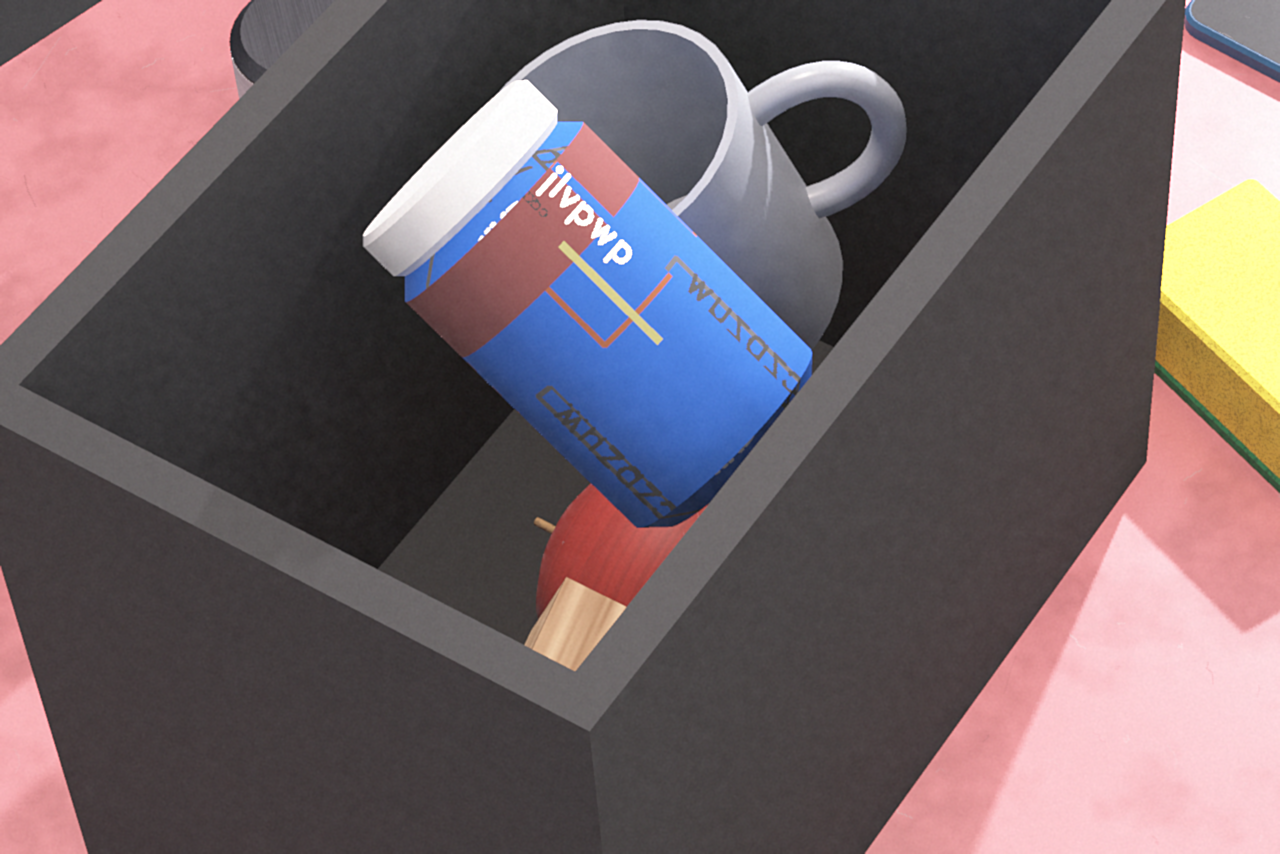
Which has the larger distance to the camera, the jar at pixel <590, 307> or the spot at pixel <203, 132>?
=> The spot at pixel <203, 132>
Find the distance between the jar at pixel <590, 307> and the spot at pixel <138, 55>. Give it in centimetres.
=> Approx. 44 cm
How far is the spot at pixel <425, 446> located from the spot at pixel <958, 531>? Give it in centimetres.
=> Approx. 20 cm
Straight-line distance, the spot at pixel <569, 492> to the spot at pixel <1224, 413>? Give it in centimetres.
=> Approx. 21 cm
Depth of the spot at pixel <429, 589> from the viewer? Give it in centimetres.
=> Approx. 120 cm
